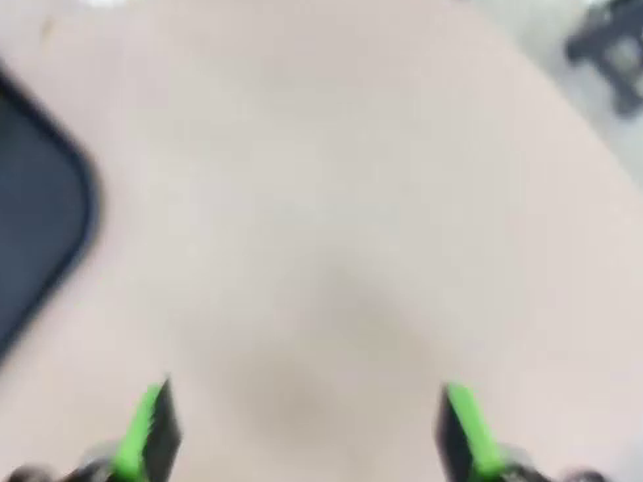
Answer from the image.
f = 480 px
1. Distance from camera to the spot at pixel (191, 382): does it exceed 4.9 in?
Yes
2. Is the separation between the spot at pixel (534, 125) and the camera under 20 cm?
No
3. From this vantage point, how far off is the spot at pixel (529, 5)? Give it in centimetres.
137.2
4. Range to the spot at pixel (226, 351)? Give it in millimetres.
310
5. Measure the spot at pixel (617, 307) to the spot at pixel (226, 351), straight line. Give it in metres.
0.305
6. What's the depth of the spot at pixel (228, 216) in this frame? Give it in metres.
0.312
